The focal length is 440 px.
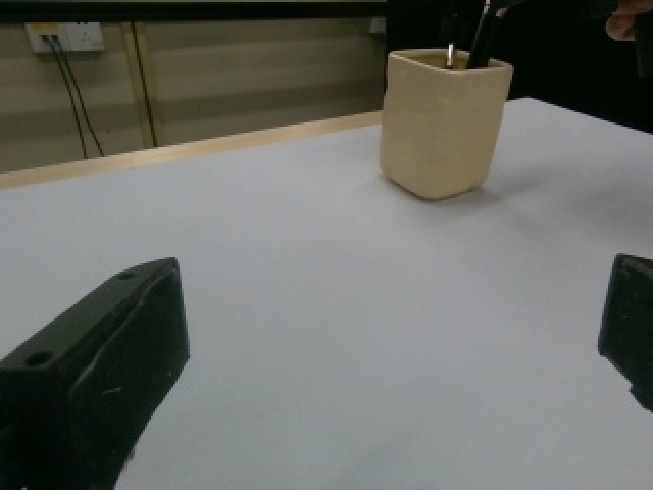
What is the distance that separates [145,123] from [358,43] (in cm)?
89.5

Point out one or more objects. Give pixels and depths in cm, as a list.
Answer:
- cup (445, 123): 33.4 cm

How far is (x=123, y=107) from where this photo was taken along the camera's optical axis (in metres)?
1.396

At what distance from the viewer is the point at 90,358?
0.064 metres

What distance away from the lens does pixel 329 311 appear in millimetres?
259

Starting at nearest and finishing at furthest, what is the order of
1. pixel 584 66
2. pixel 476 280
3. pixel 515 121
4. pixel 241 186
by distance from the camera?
pixel 476 280 < pixel 241 186 < pixel 515 121 < pixel 584 66

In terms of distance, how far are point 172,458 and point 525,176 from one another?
39.2 centimetres

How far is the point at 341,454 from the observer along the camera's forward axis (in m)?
0.185

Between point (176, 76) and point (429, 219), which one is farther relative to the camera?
point (176, 76)

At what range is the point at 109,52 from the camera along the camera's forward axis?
1.305m

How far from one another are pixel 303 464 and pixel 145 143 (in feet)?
4.892

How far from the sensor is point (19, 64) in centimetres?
119.9

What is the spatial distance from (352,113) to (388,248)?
1.725 metres

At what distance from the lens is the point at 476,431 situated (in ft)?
0.635

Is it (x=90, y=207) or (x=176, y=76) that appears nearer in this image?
(x=90, y=207)

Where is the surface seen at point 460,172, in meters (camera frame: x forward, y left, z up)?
(0.365, -0.112, 0.061)

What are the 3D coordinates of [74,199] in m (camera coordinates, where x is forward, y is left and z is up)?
(0.364, 0.201, 0.037)

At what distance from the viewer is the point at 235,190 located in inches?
15.15
